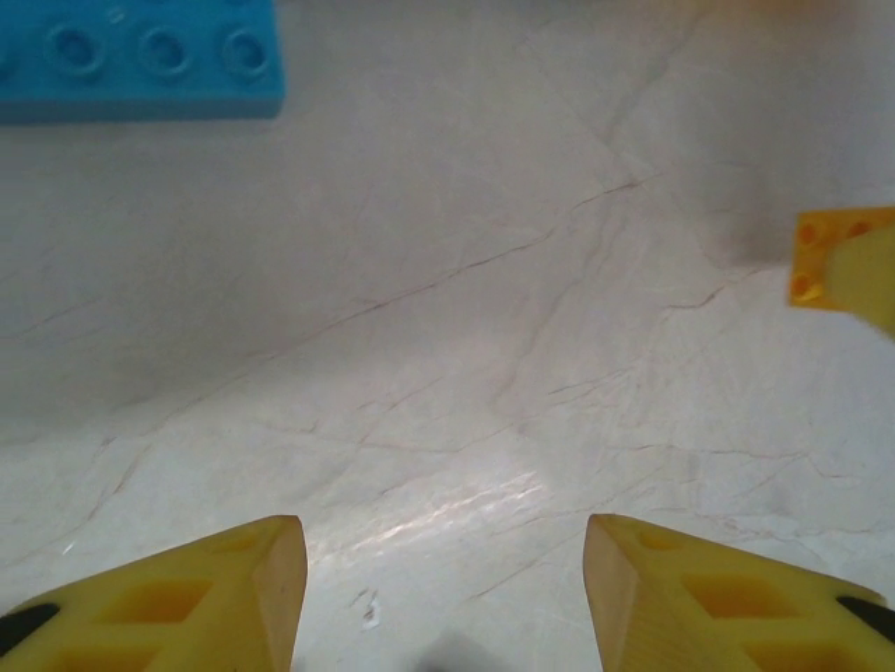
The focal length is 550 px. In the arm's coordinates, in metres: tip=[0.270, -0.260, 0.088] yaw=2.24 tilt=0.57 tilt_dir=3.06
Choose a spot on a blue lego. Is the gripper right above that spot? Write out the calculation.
Blue lego: at (79, 59)
Where the gripper would land: (345, 451)
Gap right in the picture ≈ -0.058 m
Gap up in the picture ≈ 0.092 m
Picture right, in the arm's axes = (cos(yaw), sin(yaw)) = (cos(2.24), sin(2.24)) = (-0.620, 0.784)
Picture up, in the arm's axes = (-sin(yaw), cos(yaw)) = (-0.784, -0.620)
Move = gap right · picture right + gap up · picture up = -0.058 · (-0.620, 0.784) + 0.092 · (-0.784, -0.620) = (-0.036, -0.103) m
New position = tip + move = (0.270, -0.260) + (-0.036, -0.103) = (0.234, -0.363) m
Distance to move = √((-0.036)² + (-0.103)²) = 0.109 m
Lined up (within 0.02 m)? 0.109 ≥ 0.02, so no
